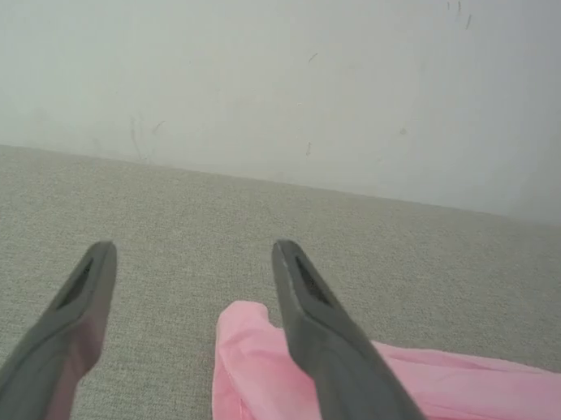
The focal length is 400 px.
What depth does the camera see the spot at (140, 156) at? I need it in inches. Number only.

23.9

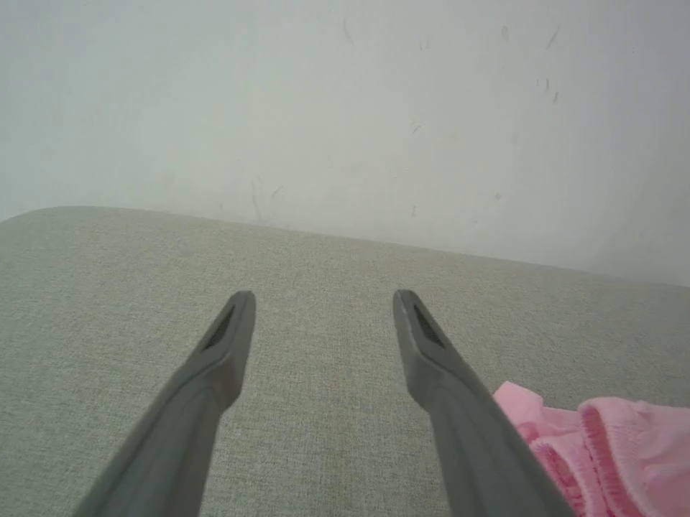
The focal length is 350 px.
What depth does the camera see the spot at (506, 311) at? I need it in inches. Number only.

13.7

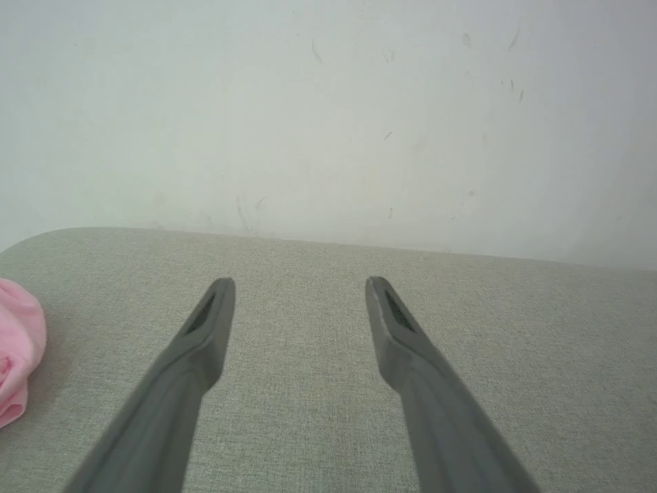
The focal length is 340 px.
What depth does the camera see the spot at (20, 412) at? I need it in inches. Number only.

7.9

